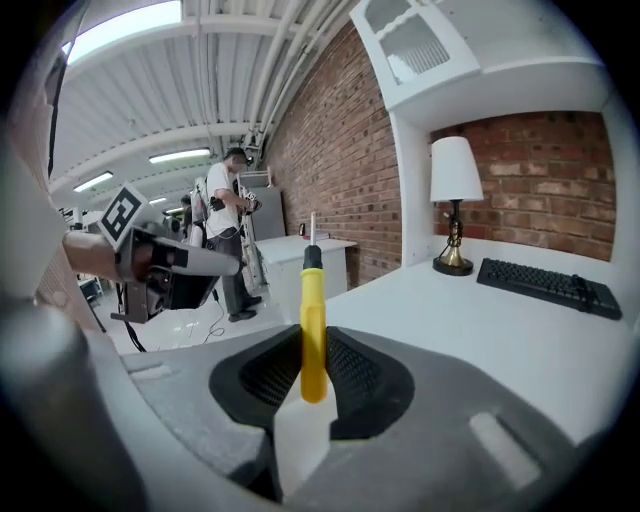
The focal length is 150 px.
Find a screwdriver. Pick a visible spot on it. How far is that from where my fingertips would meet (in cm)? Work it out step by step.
Where the fingertips would meet: pixel (307, 325), depth ≈ 10.7 cm
Screwdriver: pixel (312, 308), depth ≈ 10.7 cm
Ahead = object depth - fingertip depth = 10.7 - 10.7 = 0.0 cm
Right of the fingertips ≈ 0.4 cm
Down from the fingertips ≈ -1.3 cm
Distance = √(ahead² + right² + down²) = √(0.0² + 0.4² + (-1.3)²) = 1.4 cm
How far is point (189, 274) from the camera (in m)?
0.143
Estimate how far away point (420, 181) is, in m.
0.437
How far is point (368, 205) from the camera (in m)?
0.907
